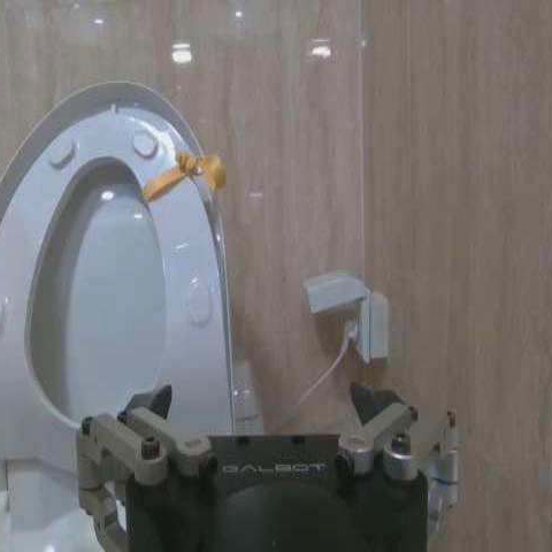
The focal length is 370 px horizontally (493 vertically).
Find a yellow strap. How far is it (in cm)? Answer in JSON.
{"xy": [190, 166], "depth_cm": 53.0}
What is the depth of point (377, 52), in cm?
73.0
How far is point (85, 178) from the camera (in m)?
0.570
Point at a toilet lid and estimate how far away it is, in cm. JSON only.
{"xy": [98, 304], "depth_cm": 57.9}
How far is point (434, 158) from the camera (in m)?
0.509
